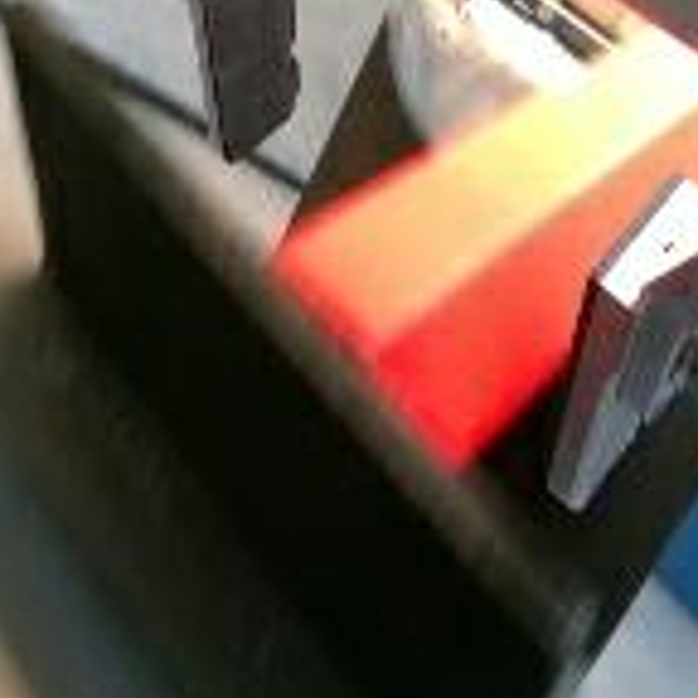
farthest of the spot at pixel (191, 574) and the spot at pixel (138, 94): spot at pixel (138, 94)
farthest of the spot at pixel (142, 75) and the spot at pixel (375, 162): spot at pixel (142, 75)
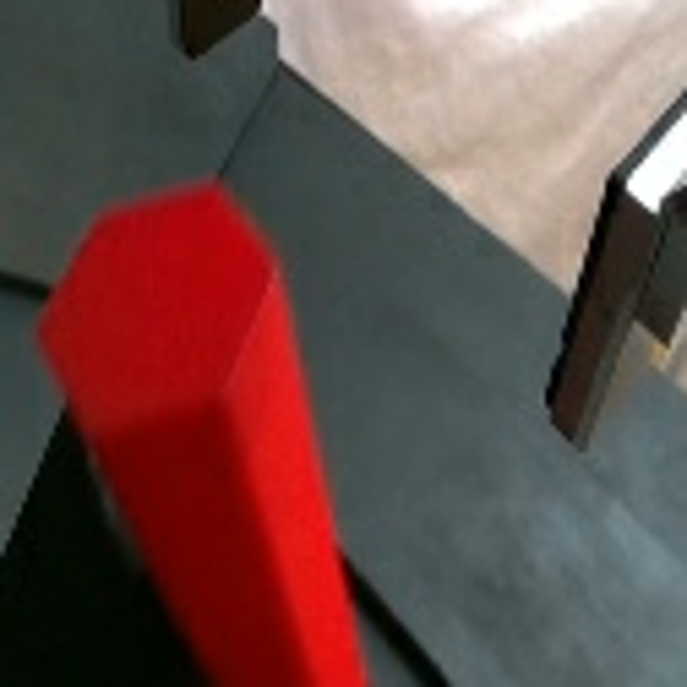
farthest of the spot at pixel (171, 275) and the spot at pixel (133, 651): spot at pixel (133, 651)
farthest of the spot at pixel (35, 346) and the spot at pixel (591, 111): spot at pixel (591, 111)
